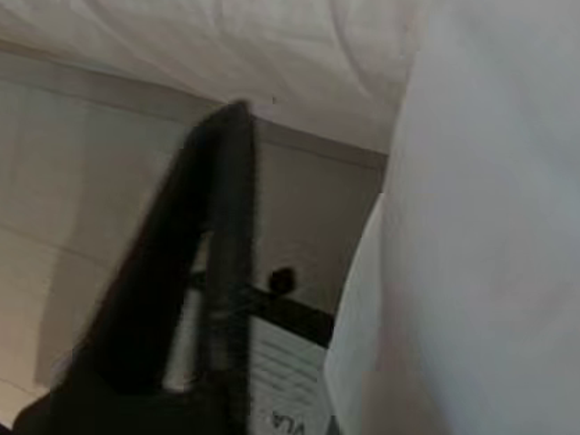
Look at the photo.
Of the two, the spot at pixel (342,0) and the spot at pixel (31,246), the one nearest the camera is the spot at pixel (342,0).
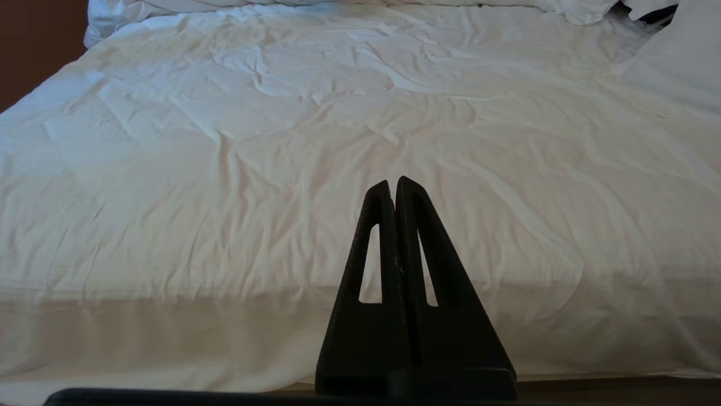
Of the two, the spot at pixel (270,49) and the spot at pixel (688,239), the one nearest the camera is the spot at pixel (688,239).
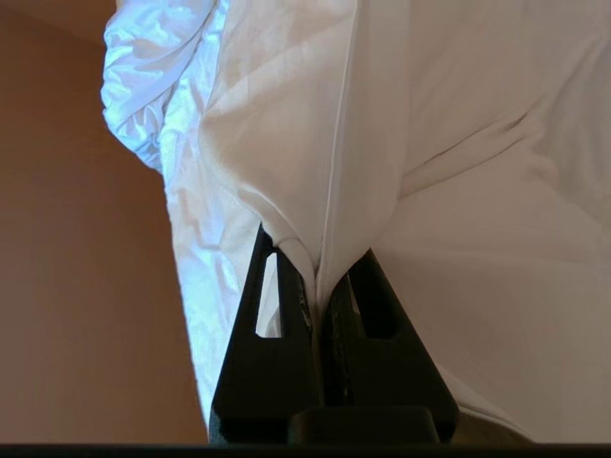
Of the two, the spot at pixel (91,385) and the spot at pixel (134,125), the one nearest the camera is the spot at pixel (134,125).
